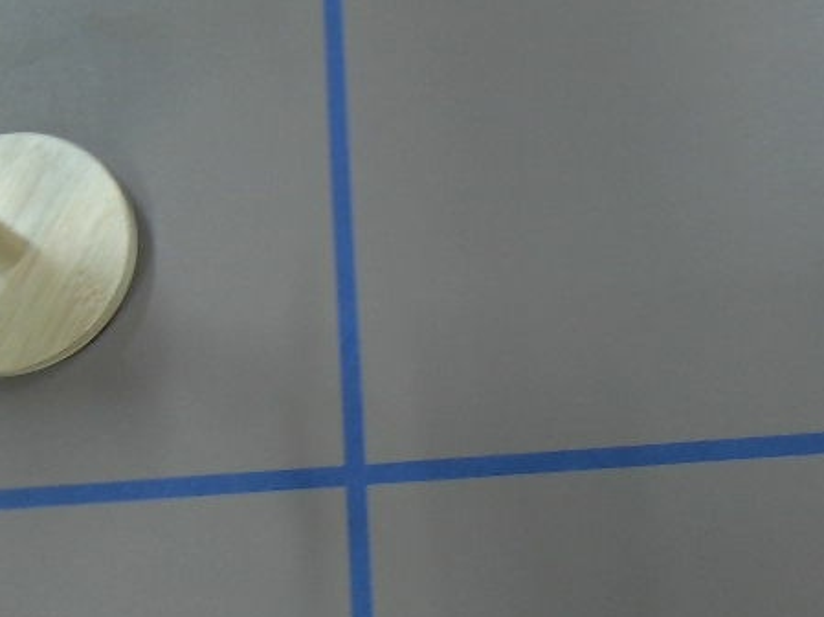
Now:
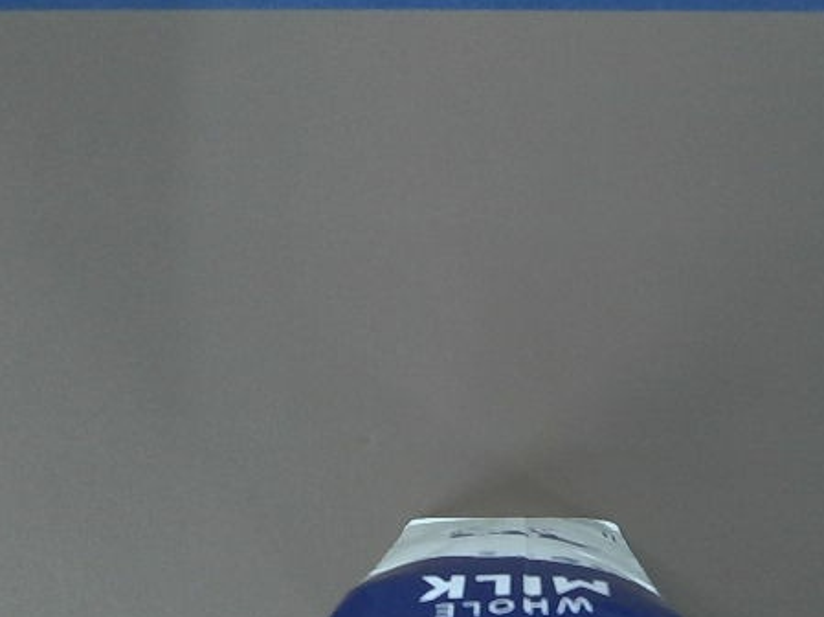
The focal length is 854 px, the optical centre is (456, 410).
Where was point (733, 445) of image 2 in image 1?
out of view
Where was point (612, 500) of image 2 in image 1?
out of view
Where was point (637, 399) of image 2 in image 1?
out of view
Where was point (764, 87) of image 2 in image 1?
out of view
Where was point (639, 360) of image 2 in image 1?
out of view
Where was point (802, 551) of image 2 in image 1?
out of view
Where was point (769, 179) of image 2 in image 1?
out of view
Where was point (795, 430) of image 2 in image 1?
out of view
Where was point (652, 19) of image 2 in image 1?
out of view
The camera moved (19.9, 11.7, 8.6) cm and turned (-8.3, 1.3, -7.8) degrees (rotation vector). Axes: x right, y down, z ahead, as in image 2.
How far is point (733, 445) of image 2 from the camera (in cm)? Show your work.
Same point in image 1: out of view, so can't triangulate
Depth by eye ≈ 29.3 cm
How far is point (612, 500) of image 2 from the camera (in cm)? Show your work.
Same point in image 1: out of view, so can't triangulate
Depth by eye ≈ 29.6 cm
